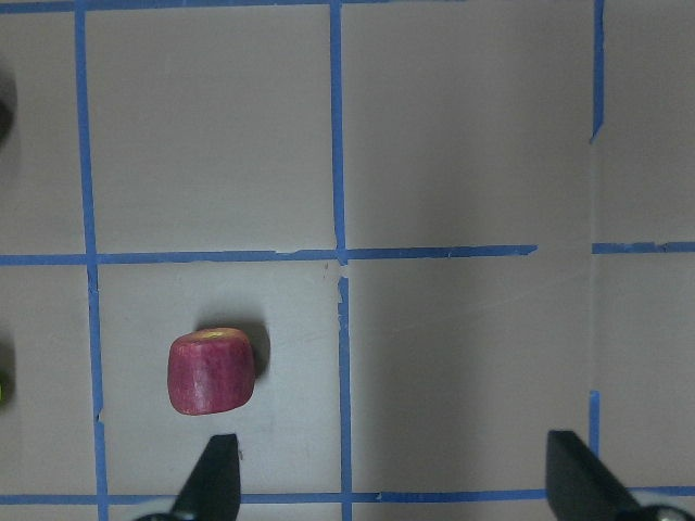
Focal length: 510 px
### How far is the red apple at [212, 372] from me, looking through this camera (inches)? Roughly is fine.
17 inches or so.

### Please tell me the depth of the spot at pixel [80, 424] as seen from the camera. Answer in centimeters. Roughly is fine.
49 centimeters or so.

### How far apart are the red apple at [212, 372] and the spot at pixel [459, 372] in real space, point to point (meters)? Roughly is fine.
Straight line: 0.23 meters.

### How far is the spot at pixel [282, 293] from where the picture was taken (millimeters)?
Somewhere near 483 millimeters.

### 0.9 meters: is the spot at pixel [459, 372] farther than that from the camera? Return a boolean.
False

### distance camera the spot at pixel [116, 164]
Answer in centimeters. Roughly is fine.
About 47 centimeters.

